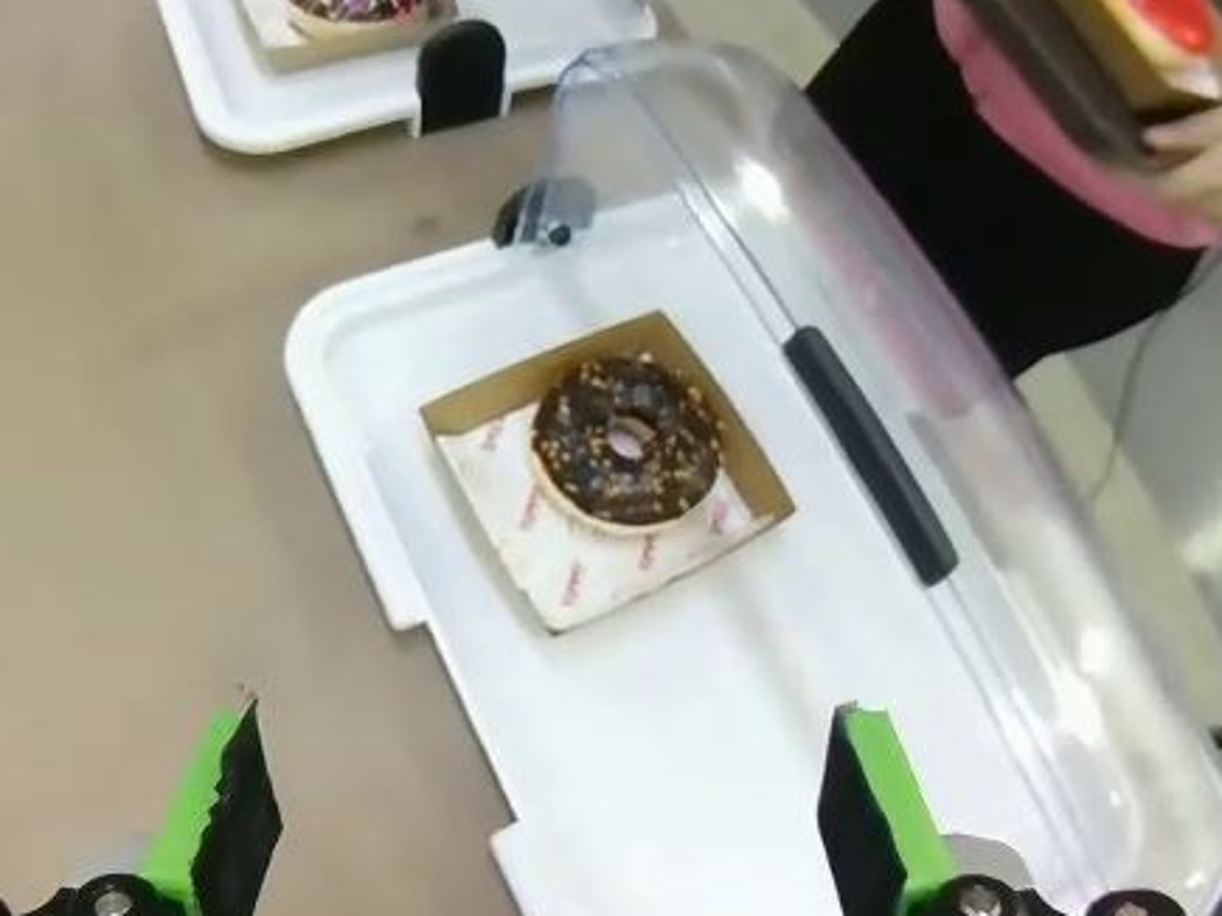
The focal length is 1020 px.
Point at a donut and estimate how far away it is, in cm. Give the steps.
Position in the image: (622, 428)
Edges: (532, 443), (720, 443)
Apparent size = 720 − 532 = 188 px
Physical size ≈ 9.2 cm
Depth = focal length × physical size ÷ apparent size = 1020 × 9.2 ÷ 188 = 49.9 cm
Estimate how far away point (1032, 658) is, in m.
0.30
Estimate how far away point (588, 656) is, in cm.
46.6
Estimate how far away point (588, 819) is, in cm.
43.1
